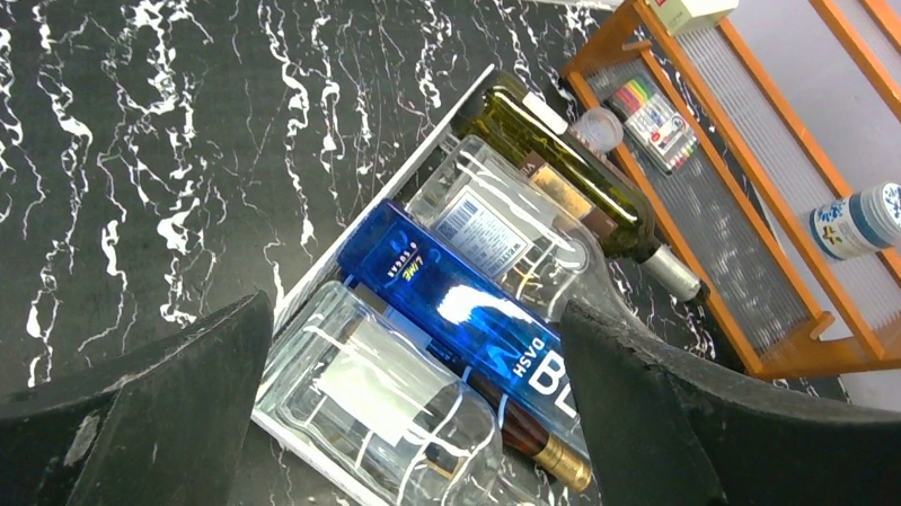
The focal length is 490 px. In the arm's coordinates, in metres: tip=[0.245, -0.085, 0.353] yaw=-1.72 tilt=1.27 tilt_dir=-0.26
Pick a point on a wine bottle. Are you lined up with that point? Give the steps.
Wine bottle: pixel (565, 174)
Spot straight below the gripper: (308, 370)
Offset right in the image ≈ 0.200 m
Offset up in the image ≈ 0.172 m
Image right, in the arm's axes = (cos(yaw), sin(yaw)) = (cos(-1.72), sin(-1.72)) = (-0.149, -0.989)
Image up, in the arm's axes = (-sin(yaw), cos(yaw)) = (0.989, -0.149)
Move = offset right × image right + offset up × image up = 0.200 × (-0.149, -0.989) + 0.172 × (0.989, -0.149) = (0.140, -0.223) m
Goal = tip + move = (0.245, -0.085) + (0.140, -0.223) = (0.385, -0.308) m
Distance to move = √(0.140² + (-0.223)²) = 0.263 m
Lined up (within 0.02 m)? 0.263 ≥ 0.02, so no
